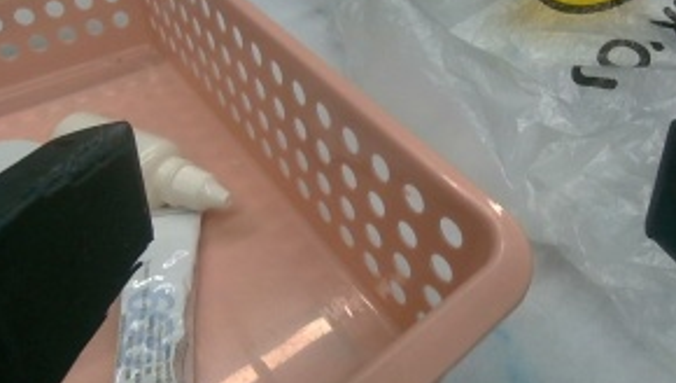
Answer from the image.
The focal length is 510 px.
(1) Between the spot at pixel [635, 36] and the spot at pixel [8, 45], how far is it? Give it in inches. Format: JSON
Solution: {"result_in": 14.5}
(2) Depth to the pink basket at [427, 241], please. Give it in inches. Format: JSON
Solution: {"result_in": 5.7}
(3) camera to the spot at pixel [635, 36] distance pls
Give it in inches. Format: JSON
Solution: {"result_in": 12.1}
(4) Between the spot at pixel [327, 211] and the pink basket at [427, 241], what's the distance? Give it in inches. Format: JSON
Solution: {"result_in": 2.3}
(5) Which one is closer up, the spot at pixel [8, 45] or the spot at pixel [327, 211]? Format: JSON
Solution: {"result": "spot at pixel [327, 211]"}
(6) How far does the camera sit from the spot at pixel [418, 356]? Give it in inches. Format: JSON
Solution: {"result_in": 3.9}
